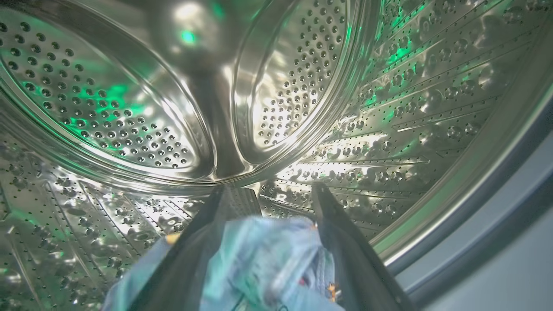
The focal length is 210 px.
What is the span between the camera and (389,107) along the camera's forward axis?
298 millimetres

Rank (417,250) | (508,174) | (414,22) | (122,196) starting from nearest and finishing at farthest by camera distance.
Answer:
(508,174) → (417,250) → (414,22) → (122,196)

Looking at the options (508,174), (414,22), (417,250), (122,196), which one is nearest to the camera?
(508,174)

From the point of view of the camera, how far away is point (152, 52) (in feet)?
0.83

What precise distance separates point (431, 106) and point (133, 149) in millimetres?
430

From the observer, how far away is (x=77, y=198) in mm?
278

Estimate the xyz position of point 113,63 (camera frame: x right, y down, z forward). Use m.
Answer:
(-0.199, -0.106, 0.261)

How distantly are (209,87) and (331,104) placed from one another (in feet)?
0.68

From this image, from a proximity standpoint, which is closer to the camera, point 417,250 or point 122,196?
point 417,250

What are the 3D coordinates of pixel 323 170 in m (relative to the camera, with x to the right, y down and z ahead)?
(0.083, 0.037, 0.353)

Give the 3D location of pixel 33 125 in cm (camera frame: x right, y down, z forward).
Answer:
(-32.9, -3.1, 27.7)

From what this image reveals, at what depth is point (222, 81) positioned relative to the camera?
0.30m

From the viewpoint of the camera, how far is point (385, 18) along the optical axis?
0.29 meters

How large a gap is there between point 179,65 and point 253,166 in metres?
0.22

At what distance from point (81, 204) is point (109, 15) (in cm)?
23.7

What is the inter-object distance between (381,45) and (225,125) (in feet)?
0.86

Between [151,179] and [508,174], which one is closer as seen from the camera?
[508,174]

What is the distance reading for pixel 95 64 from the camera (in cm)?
26.0

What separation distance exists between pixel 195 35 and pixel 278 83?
0.14 metres

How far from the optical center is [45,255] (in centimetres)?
20.8

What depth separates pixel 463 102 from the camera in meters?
0.21

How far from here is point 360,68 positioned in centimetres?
34.1
